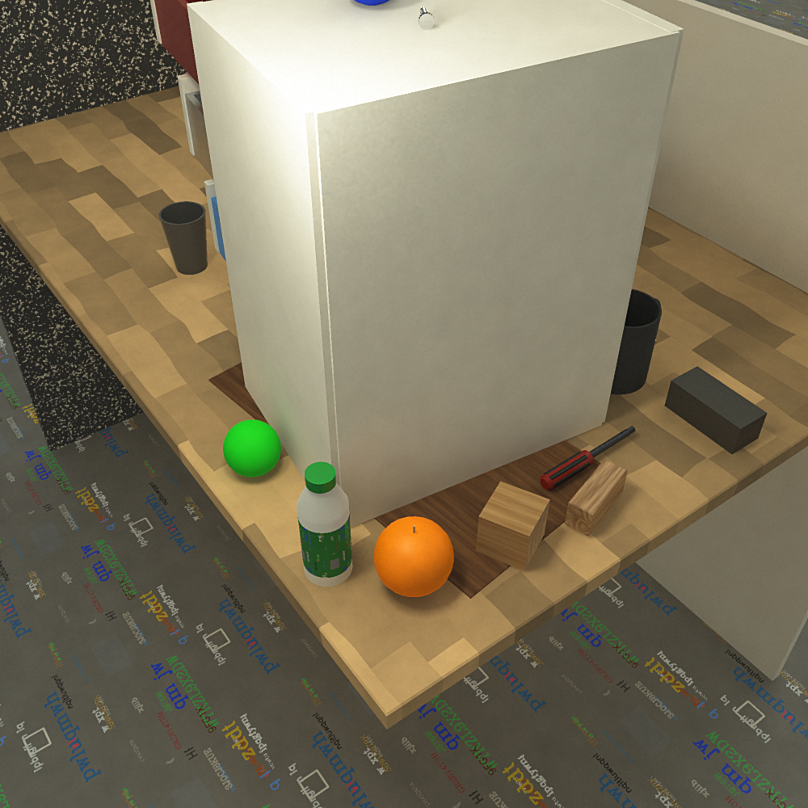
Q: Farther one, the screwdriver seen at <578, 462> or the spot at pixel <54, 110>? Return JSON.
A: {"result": "spot at pixel <54, 110>"}
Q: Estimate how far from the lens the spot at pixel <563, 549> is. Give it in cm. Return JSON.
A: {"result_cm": 98.5}
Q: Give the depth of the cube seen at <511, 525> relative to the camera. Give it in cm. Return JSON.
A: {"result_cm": 93.2}
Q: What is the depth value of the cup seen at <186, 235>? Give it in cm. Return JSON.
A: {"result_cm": 132.6}
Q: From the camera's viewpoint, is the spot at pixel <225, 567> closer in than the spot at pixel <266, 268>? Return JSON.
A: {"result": false}
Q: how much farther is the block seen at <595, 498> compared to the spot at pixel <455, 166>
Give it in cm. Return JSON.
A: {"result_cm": 21.0}
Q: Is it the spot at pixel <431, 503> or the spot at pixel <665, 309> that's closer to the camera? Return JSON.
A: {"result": "spot at pixel <431, 503>"}
